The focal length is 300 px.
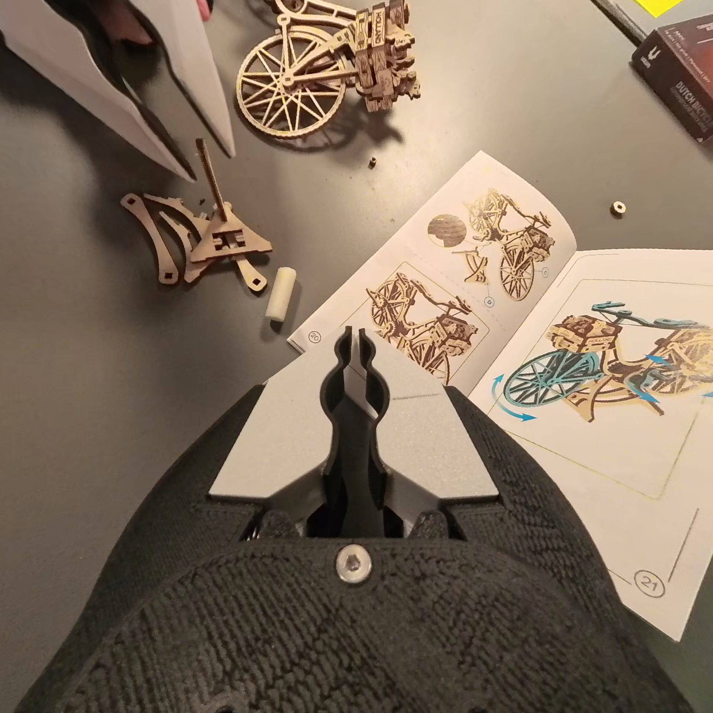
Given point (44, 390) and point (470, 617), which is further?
point (44, 390)

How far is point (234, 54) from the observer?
0.636 feet

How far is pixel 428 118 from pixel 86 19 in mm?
179

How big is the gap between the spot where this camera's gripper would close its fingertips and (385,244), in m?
0.057

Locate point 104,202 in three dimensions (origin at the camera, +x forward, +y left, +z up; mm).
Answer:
(157, 132, 81)

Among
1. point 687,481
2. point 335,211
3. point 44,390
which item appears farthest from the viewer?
point 335,211

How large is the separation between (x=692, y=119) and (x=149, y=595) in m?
0.408

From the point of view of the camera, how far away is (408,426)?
8.2cm

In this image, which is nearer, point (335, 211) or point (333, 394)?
point (333, 394)

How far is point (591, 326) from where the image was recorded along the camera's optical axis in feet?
0.482

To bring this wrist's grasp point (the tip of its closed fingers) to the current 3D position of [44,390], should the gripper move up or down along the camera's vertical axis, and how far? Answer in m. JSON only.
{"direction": "down", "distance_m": 0.029}

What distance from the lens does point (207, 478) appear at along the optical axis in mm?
68

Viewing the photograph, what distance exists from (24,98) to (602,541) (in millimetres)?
340

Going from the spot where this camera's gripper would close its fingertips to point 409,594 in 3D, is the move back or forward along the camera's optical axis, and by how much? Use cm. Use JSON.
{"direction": "back", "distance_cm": 10.7}

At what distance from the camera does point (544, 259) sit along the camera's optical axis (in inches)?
6.90

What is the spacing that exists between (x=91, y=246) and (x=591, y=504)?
24.4 centimetres

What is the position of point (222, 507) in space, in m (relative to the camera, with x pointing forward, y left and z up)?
(0.063, 0.028, -0.032)

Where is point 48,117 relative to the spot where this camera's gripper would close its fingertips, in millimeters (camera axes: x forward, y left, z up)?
(12, 169, 118)

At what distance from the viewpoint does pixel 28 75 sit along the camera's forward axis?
170 millimetres

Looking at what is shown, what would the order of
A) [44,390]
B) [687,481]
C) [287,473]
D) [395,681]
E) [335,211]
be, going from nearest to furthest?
[395,681]
[287,473]
[687,481]
[44,390]
[335,211]

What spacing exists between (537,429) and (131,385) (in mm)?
181

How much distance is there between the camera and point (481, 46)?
228 millimetres

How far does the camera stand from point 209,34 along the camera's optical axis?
0.640ft

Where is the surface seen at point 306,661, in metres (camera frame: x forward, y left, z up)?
(0.040, 0.007, -0.041)

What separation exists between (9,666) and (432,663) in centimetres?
16.6

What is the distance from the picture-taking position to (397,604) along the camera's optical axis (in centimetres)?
4.5

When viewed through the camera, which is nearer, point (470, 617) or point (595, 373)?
point (470, 617)
